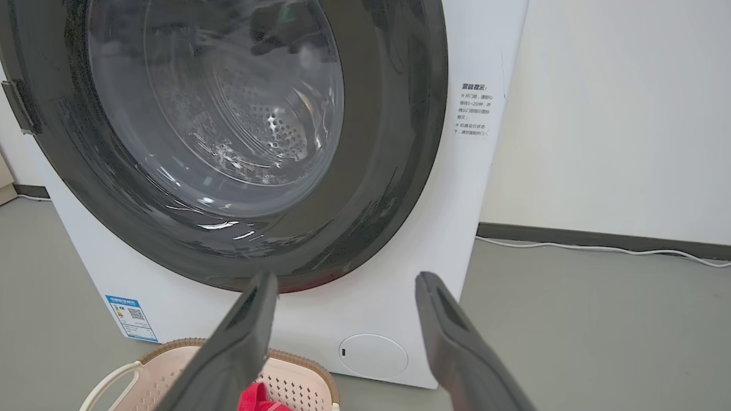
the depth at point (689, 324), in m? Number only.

0.791

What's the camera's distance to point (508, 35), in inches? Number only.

13.9

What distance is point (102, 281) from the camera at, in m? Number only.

0.544

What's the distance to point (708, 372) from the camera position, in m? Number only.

0.665

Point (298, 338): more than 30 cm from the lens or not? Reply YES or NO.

YES

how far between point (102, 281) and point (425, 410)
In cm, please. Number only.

59.9

